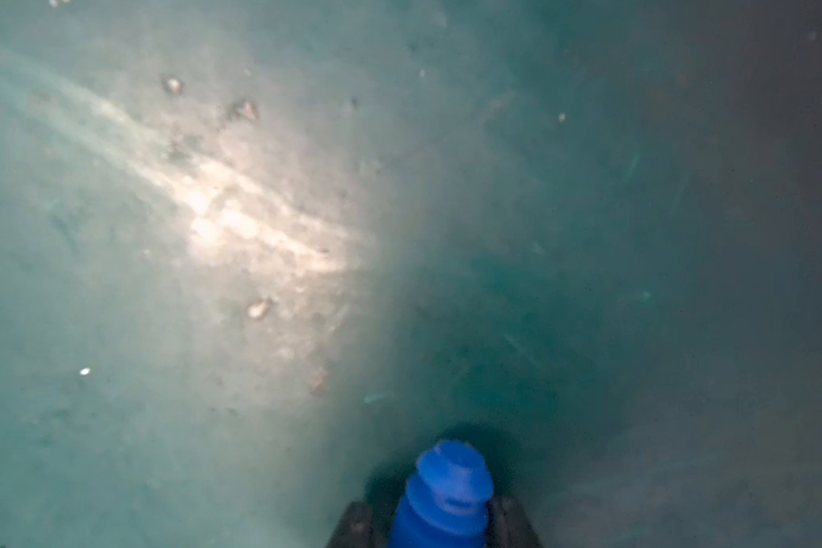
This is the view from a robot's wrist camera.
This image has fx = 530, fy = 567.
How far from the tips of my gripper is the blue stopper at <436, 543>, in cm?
1.3
